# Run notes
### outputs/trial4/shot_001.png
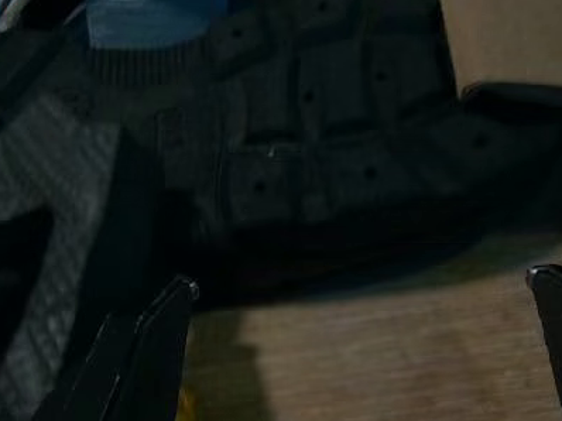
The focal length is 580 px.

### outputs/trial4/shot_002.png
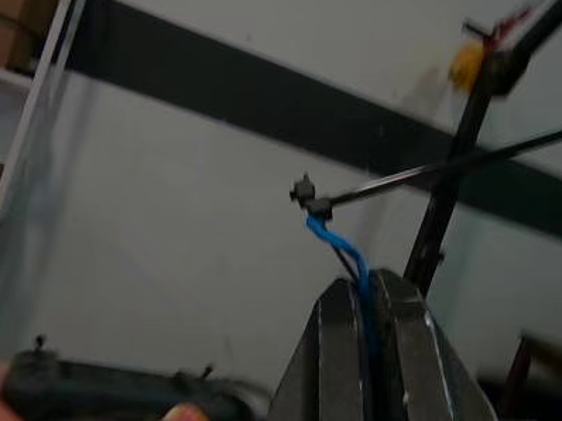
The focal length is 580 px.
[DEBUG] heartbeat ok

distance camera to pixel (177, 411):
473 mm
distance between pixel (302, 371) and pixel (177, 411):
424 mm
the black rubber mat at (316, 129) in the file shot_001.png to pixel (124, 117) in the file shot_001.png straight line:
55 mm
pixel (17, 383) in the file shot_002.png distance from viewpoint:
472 mm
